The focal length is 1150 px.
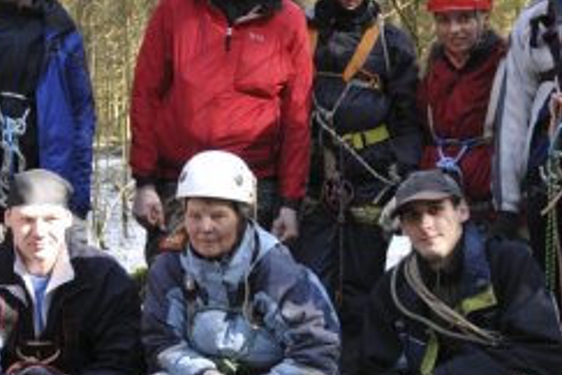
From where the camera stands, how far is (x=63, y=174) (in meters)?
5.52

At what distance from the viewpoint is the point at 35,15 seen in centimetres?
558

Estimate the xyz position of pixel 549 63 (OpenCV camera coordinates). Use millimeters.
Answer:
(1168, -537, 5122)

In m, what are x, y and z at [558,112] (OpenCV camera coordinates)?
(1.20, -0.32, 5.07)

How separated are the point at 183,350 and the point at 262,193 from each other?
43.5 inches

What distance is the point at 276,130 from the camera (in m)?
5.48

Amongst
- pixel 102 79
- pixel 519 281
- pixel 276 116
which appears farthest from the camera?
pixel 102 79

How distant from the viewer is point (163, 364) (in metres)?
4.74

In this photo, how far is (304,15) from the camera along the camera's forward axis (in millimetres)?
5566

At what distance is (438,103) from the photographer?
18.7 feet

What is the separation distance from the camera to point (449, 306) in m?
4.65

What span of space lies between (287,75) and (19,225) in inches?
58.4

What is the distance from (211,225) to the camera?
4693 millimetres

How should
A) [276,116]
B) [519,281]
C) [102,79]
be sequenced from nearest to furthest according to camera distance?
[519,281], [276,116], [102,79]

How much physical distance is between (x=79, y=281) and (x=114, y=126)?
67.4 feet

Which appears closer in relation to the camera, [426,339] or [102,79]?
[426,339]

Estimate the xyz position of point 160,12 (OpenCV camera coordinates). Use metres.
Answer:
(-0.58, -0.83, 5.52)

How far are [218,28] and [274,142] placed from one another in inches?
23.3

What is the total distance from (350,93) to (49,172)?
1571mm

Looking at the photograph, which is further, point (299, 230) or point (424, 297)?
point (299, 230)

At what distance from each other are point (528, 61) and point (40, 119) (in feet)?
7.46

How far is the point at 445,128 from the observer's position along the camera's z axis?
223 inches
